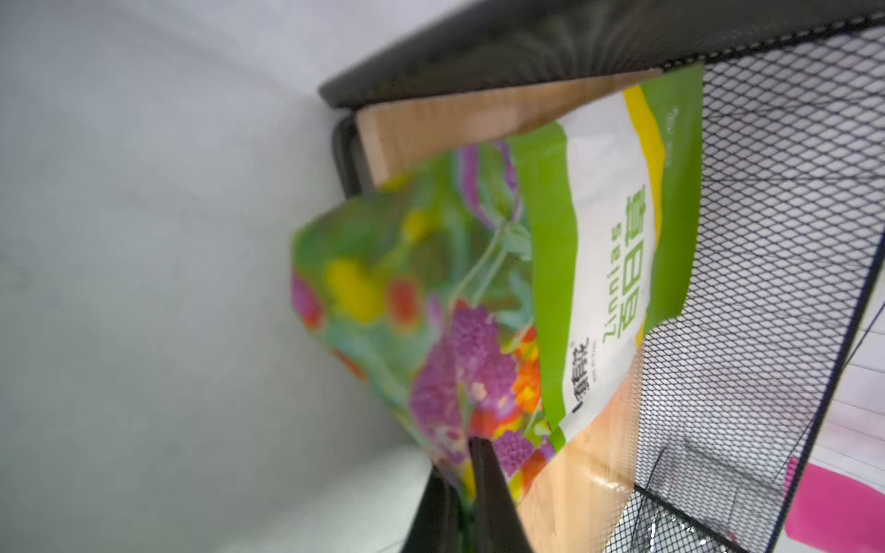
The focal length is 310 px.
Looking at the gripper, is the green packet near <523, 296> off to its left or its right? right
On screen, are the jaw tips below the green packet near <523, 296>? yes
